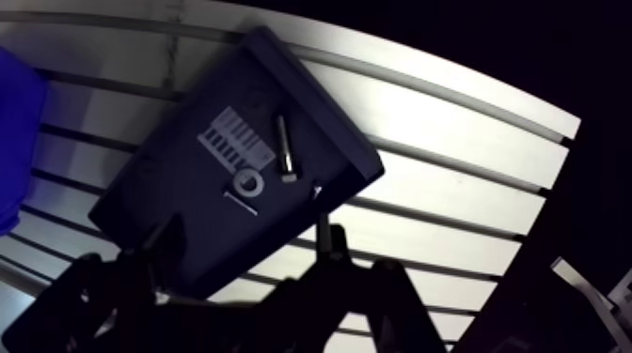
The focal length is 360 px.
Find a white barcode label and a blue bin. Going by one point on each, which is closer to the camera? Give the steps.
White barcode label: pixel (231, 140), depth ~ 25.4 cm
Blue bin: pixel (23, 84), depth ~ 20.7 cm
Comparison: 20.7 < 25.4
Answer: blue bin
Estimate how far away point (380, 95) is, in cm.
24.4
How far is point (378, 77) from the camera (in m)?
0.243
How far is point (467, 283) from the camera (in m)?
0.321
